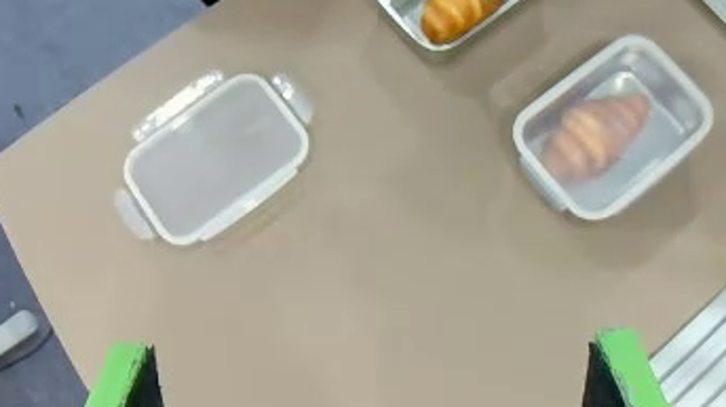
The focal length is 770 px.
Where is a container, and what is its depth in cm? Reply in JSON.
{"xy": [632, 64], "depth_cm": 78.2}
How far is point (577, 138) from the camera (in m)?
0.749
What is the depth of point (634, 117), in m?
0.778
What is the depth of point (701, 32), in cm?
82.4
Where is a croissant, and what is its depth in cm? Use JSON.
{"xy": [602, 127], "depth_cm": 75.1}
